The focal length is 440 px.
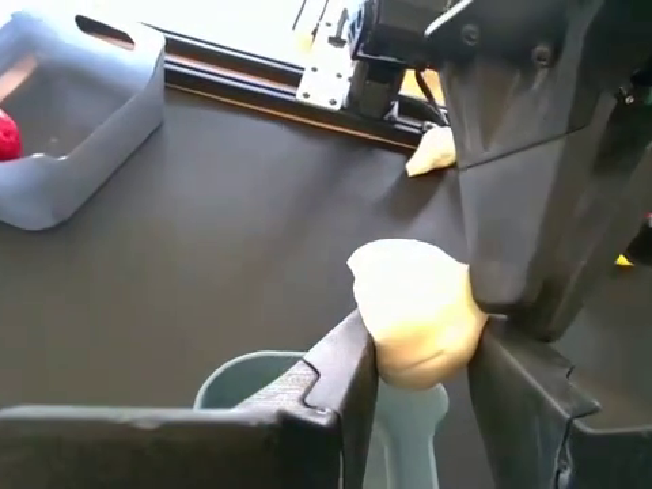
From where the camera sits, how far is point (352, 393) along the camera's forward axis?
6.6 cm

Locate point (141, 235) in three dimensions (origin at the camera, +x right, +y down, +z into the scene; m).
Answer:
(-0.147, -0.007, 0.373)

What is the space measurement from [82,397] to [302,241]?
19.7 centimetres

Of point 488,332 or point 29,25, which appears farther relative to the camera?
point 29,25

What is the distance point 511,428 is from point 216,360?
287mm

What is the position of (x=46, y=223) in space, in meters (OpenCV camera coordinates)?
(-0.212, -0.016, 0.358)

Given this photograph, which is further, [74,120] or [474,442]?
[74,120]

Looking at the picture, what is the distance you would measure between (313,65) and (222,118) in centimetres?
12.6

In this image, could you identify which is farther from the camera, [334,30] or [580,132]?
[334,30]

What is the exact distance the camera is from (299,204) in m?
0.423

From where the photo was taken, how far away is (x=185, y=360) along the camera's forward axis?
321 millimetres

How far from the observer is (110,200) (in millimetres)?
388

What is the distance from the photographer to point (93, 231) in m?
0.368

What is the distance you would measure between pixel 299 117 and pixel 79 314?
0.957 feet

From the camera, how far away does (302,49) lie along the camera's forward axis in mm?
540

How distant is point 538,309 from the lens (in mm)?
90

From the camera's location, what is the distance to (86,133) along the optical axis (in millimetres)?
418

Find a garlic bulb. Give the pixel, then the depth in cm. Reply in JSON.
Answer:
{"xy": [413, 311], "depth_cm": 9.4}
